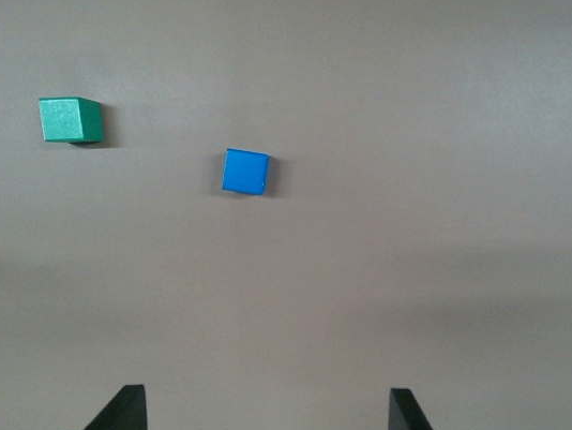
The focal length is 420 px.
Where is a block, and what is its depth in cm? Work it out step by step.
Pixel: (72, 119)
Endpoints: (69, 96), (71, 141)
Size in pixels = sqrt((71 - 69)**2 + (141 - 96)**2) = 45 px
Physical size ~ 5.2 cm
Depth = focal length * physical size / size in pixels = 420 * 5.2 / 45 = 48.5 cm
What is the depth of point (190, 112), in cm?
53.2
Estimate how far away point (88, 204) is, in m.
0.556
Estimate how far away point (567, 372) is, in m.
0.597
